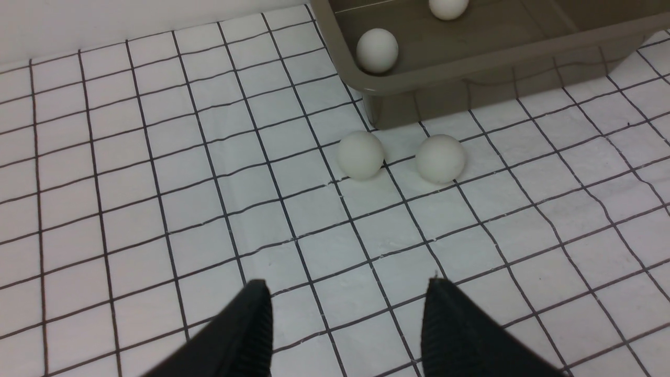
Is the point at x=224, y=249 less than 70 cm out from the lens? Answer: yes
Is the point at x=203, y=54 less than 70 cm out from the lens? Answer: yes
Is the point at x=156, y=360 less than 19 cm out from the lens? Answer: no
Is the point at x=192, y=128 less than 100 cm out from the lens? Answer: yes
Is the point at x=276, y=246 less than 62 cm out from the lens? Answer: yes
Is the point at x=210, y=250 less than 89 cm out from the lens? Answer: yes
